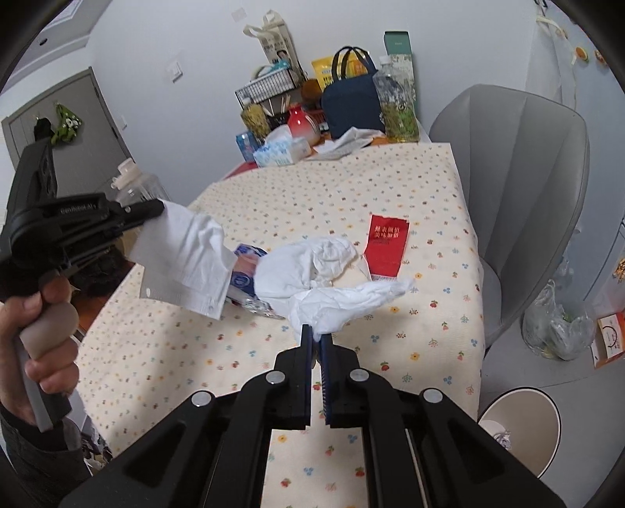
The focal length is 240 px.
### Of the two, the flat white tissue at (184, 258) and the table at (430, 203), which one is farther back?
table

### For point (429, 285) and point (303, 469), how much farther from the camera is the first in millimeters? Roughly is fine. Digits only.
83

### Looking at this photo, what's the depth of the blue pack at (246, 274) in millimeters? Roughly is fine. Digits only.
274

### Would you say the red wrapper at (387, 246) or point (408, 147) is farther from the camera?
point (408, 147)

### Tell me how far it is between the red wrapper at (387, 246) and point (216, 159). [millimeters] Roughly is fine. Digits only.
1270

